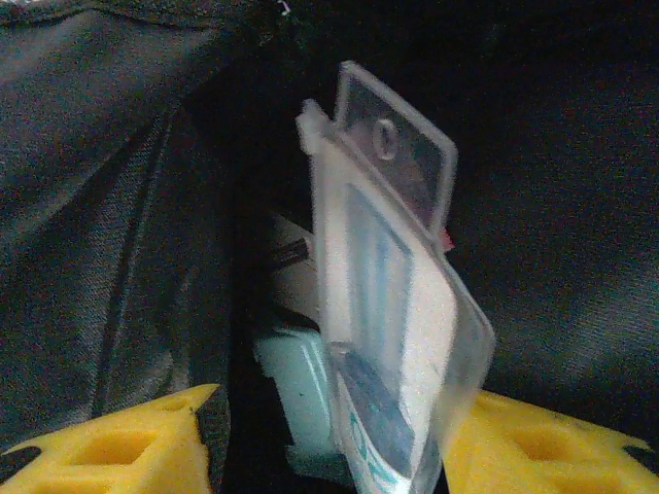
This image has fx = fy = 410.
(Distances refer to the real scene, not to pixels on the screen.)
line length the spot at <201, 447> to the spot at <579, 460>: 0.065 m.
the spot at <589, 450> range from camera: 0.062 m.
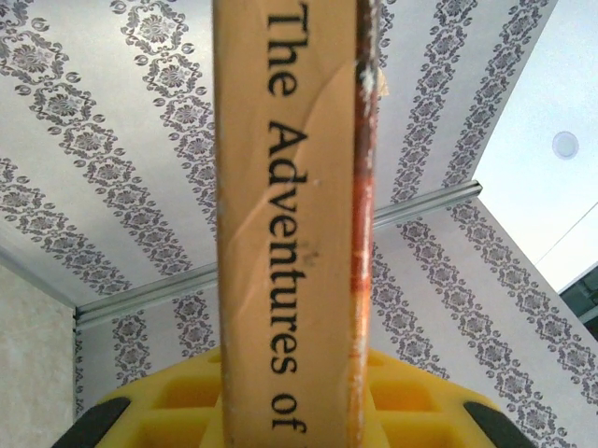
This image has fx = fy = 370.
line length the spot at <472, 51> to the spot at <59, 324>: 0.842 m.
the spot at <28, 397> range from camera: 0.518 m.
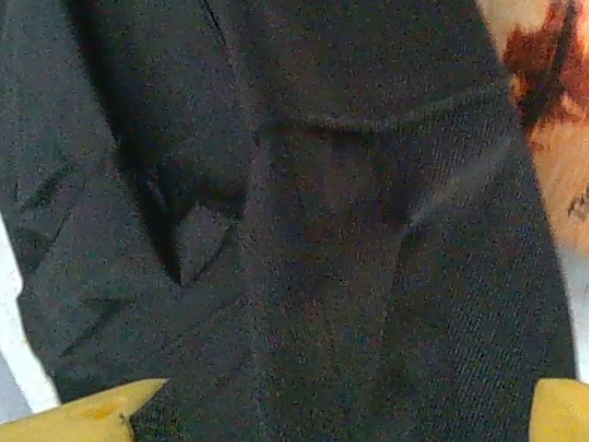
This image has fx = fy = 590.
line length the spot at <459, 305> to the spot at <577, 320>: 0.139 m.
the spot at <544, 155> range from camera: 0.238 m.
